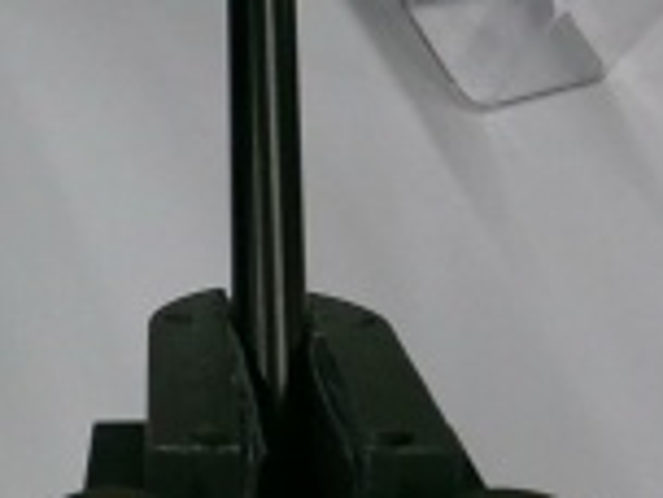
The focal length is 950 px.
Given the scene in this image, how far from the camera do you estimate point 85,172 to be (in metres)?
0.24

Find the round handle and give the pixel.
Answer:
[263,72]

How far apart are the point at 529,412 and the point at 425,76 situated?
4.26 inches

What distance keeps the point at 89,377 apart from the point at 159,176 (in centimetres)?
6.1

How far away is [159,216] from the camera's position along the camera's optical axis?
24.3 centimetres

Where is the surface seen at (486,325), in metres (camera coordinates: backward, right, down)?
(-0.260, 0.040, 0.021)

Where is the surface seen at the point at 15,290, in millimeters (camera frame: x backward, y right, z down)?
(-218, -76, 10)

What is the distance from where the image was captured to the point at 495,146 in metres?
0.29

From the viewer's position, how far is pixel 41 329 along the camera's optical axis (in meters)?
0.22

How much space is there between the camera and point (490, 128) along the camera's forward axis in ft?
0.97

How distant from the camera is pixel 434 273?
26.3 cm

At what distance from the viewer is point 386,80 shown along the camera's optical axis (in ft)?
0.96

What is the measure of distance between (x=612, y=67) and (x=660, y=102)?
2.3cm

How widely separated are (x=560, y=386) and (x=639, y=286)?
46mm

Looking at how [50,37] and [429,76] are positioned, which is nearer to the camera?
[50,37]

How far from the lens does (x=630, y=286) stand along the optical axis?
0.28 m
